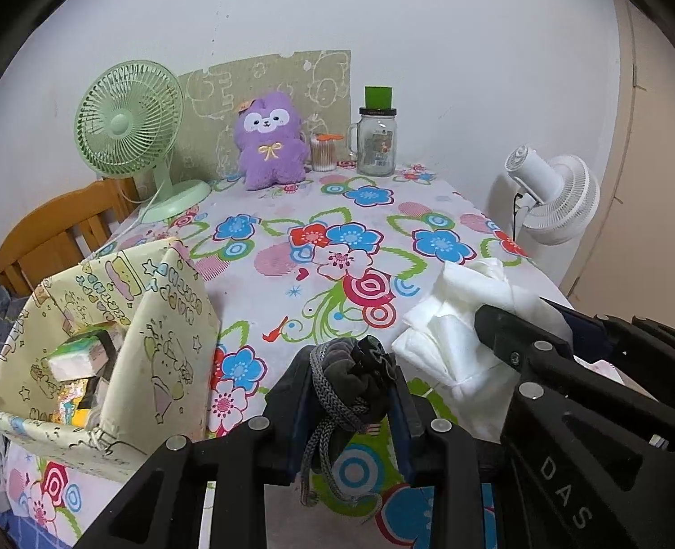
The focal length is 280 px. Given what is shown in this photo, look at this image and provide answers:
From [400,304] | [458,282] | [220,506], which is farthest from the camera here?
[400,304]

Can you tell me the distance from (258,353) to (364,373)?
0.447 ft

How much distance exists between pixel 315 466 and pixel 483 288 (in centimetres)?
10.5

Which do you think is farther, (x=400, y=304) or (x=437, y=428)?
(x=400, y=304)

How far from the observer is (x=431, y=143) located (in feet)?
2.118

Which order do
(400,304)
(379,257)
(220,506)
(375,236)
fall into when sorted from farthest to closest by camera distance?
(375,236) > (379,257) > (400,304) > (220,506)

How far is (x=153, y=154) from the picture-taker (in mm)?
374

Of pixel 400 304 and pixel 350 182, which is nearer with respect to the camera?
pixel 400 304

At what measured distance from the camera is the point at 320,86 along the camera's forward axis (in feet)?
1.732

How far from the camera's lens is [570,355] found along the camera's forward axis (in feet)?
0.217

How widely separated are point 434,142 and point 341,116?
9.98 inches

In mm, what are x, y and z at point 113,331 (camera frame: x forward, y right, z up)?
(198, -217, -48)

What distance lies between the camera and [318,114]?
57.0 centimetres

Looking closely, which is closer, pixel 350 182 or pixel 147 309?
pixel 147 309

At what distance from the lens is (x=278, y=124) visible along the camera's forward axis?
0.484 metres

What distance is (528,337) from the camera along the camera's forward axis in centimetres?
8.3

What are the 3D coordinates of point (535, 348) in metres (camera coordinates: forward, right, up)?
(0.072, 0.066, -0.023)

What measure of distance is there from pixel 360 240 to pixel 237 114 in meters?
0.462

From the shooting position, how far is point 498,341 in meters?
0.094

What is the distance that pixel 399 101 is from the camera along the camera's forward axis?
1.869 ft

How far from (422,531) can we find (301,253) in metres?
0.299

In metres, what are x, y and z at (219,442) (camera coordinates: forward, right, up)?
(0.068, -0.037, -0.050)

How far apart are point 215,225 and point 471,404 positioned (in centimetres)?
42.0
